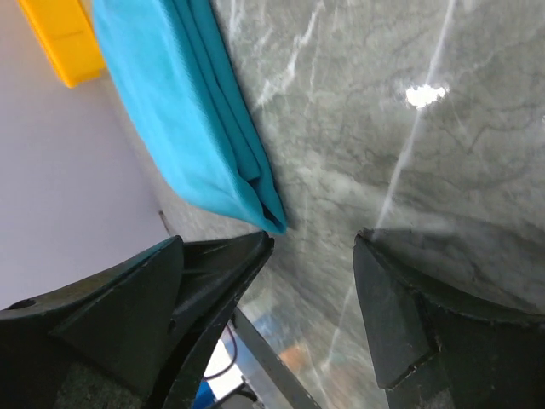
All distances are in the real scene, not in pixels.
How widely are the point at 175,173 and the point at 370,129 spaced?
209 millimetres

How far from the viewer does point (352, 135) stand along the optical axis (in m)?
0.122

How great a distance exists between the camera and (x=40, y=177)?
681 millimetres

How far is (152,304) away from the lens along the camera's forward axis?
11.2 cm

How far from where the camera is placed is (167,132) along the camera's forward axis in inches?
9.84

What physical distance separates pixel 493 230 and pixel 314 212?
91 mm

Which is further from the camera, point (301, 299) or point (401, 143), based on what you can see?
point (301, 299)

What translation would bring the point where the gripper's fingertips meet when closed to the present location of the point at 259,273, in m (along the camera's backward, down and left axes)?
(-0.170, 0.049, 0.014)

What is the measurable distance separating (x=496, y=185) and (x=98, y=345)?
10.7 cm

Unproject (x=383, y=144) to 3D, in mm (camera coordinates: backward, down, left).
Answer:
(-111, -19, -35)

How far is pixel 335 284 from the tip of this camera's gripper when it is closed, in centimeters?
6.2

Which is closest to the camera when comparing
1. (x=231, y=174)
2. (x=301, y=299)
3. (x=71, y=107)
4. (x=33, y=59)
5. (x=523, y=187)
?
(x=523, y=187)

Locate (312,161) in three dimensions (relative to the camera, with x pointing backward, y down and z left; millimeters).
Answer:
(-152, -19, -15)

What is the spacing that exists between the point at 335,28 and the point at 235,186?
0.330 ft

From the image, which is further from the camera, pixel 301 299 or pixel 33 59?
pixel 33 59

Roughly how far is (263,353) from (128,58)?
42.3cm

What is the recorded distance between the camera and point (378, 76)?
100mm

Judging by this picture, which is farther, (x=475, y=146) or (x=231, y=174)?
(x=231, y=174)

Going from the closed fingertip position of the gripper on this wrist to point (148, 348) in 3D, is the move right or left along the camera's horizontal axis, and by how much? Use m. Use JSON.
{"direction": "left", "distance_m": 0.038}

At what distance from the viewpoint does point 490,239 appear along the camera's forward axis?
94 millimetres

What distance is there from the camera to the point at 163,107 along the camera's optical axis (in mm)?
235

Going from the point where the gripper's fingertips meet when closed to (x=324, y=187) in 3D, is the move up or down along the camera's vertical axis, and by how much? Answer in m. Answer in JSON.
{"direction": "up", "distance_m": 0.026}

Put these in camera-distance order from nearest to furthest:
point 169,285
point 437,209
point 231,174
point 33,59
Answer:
point 437,209 < point 169,285 < point 231,174 < point 33,59

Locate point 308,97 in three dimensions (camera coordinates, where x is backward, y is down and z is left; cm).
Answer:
(-13.3, -4.2, -1.2)

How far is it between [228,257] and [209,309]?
1.35 inches

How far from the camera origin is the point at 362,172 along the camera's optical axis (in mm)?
127

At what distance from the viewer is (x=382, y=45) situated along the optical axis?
94mm
